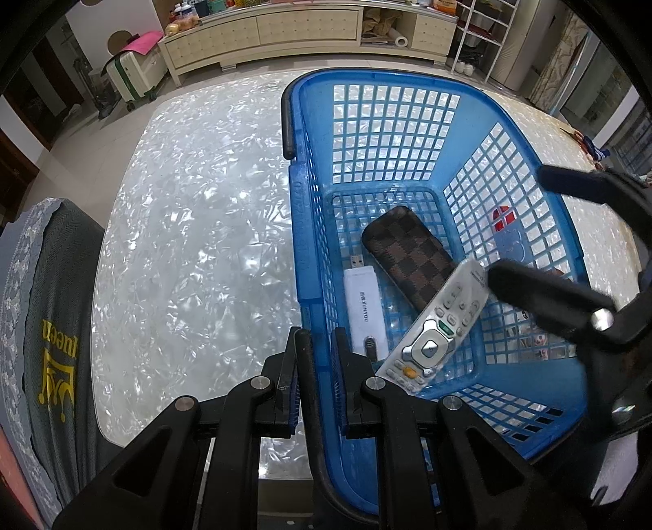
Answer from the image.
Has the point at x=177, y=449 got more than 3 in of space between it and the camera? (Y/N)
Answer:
N
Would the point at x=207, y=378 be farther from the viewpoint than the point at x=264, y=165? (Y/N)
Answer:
N
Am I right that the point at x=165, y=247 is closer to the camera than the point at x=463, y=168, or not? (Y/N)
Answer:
N
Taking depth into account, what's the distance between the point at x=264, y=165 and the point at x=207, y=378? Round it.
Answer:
That's roughly 9 in.
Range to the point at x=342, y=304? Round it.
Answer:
8 in, roughly.
